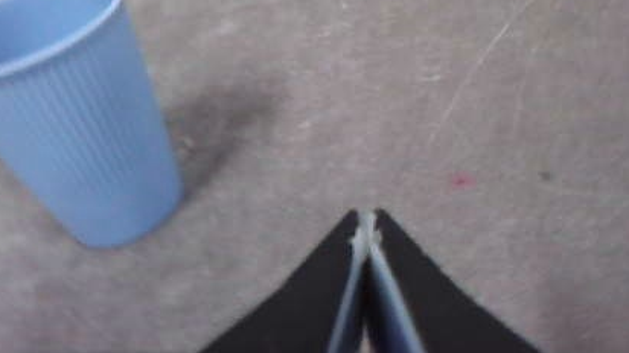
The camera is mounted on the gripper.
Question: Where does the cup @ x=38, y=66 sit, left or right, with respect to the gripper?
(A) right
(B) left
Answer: (B)

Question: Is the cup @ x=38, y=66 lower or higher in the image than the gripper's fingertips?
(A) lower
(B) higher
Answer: (B)

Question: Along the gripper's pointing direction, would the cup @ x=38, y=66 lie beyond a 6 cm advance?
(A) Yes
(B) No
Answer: (A)

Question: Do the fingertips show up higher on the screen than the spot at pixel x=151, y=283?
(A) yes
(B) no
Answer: (A)

